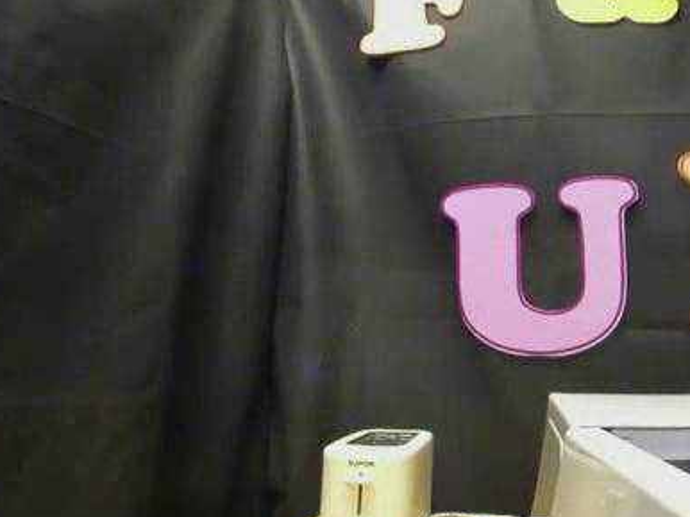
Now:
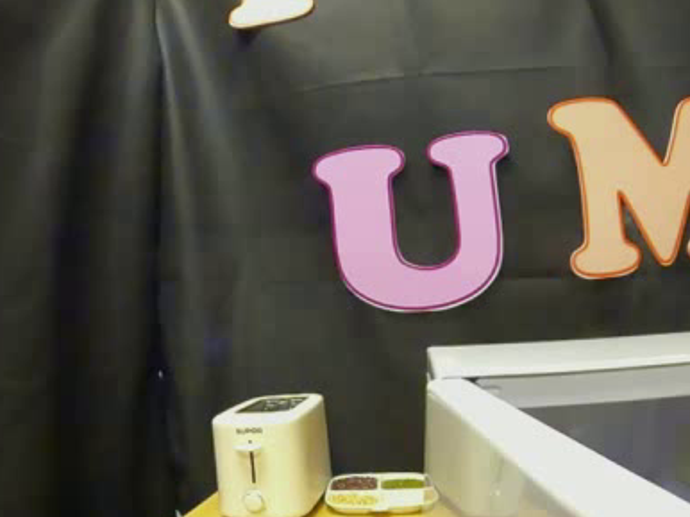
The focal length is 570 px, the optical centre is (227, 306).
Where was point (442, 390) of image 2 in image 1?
[577, 436]
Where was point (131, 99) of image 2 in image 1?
[260, 118]
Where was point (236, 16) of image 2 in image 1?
[368, 43]
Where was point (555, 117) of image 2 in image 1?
[684, 165]
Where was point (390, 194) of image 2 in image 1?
[518, 235]
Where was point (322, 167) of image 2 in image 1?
[450, 203]
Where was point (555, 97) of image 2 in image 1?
[685, 145]
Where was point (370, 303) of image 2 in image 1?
[490, 344]
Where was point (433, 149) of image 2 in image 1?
[563, 192]
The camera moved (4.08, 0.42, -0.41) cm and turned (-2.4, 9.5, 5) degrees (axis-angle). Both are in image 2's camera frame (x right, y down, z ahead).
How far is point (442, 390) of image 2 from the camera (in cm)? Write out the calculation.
Same point in image 1: (577, 436)
Lens distortion: too large to triangulate
Estimated depth: about 36.2 cm
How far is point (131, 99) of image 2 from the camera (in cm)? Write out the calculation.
Same point in image 1: (260, 118)
Lens distortion: too large to triangulate
Estimated depth: about 95.4 cm
